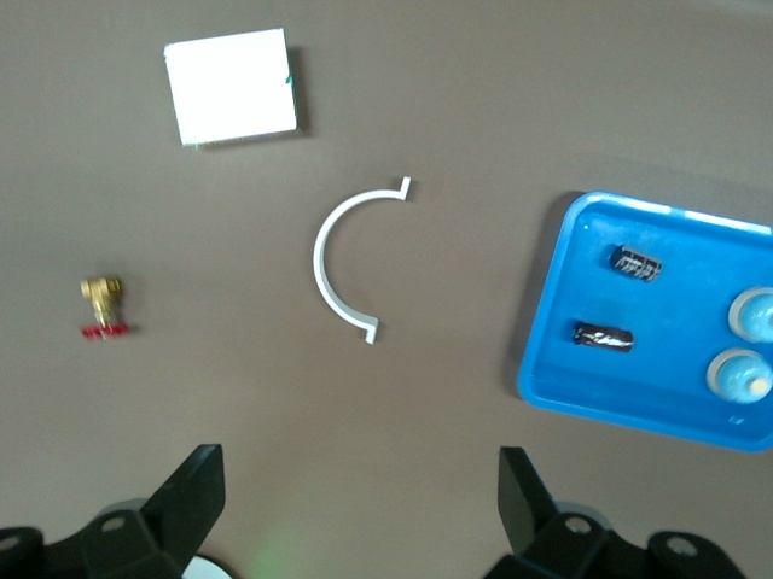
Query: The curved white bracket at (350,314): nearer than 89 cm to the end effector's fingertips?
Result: Yes
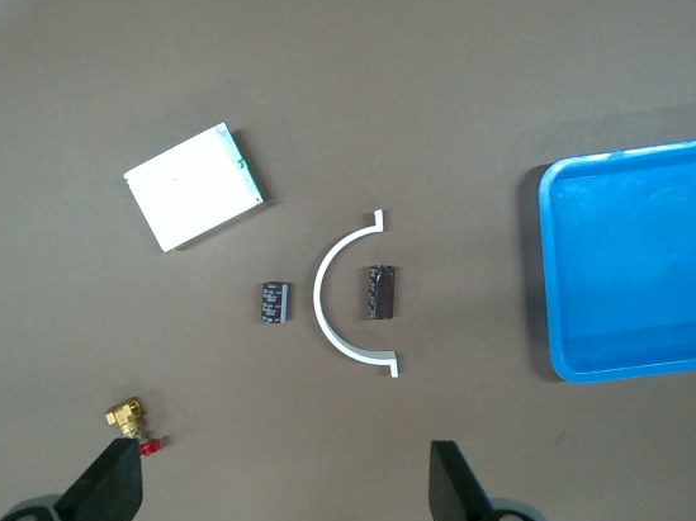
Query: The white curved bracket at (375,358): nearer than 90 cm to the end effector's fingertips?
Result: Yes
